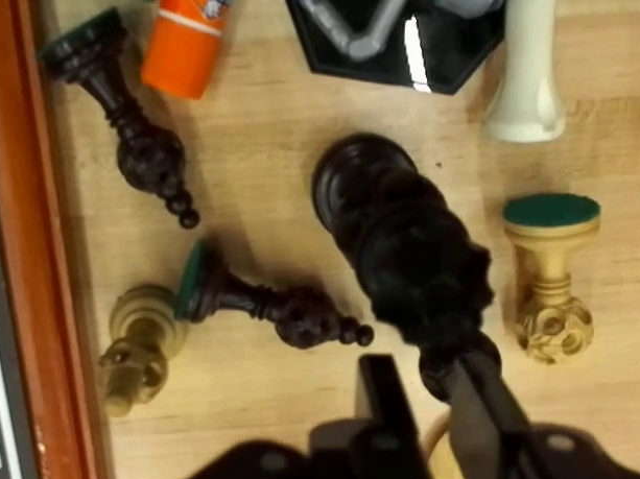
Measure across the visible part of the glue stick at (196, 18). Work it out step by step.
Physical size ≈ 1.9 cm
Opposite edges: (159, 9), (223, 26)
Size in pixels = √((223 - 159)² + (26 - 9)²) = 66 px
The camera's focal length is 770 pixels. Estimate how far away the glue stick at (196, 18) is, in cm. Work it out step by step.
Depth = focal length · physical size / size in pixels = 770 · 1.9 / 66 = 22.2 cm
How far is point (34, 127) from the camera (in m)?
0.236
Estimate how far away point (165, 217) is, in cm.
25.9
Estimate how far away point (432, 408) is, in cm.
28.8
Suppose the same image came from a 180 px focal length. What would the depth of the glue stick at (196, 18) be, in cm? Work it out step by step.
Depth = focal length · physical size / size in pixels = 180 · 1.9 / 66 = 5.2 cm
